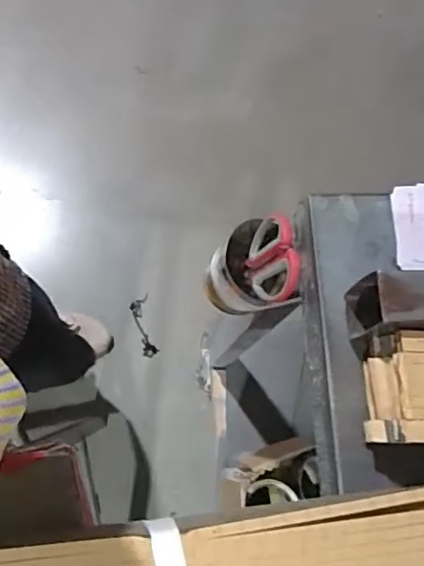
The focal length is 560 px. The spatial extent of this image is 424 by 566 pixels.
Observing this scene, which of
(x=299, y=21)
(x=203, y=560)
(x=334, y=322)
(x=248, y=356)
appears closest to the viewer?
(x=203, y=560)

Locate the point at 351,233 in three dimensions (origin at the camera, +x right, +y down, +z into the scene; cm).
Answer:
(12.1, -4.2, 52.2)

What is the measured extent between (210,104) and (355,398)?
1.161 meters

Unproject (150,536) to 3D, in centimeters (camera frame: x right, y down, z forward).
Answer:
(-4.2, 17.0, 36.5)

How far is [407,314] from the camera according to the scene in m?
0.420

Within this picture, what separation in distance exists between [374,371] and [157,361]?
89.2 cm

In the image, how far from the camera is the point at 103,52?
156.5 centimetres

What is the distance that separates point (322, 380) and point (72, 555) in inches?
10.00

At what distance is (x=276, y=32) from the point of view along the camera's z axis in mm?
1634

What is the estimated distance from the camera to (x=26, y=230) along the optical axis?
1.388 m

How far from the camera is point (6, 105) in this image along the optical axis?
58.24 inches

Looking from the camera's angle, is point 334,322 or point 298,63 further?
point 298,63

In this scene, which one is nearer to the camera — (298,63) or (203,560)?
(203,560)

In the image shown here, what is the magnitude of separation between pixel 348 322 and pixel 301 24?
1346mm

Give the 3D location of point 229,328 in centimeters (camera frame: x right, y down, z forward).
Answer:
(3.5, 10.9, 132.9)

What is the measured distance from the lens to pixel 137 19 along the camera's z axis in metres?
1.595

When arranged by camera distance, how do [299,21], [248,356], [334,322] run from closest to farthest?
[334,322] < [248,356] < [299,21]

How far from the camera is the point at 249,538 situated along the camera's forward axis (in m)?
0.373

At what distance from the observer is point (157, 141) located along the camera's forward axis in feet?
4.808

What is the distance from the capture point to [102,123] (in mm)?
1486

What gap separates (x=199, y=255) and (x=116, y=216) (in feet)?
0.760

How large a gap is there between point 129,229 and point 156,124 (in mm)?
294

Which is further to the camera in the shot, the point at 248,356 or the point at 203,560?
the point at 248,356
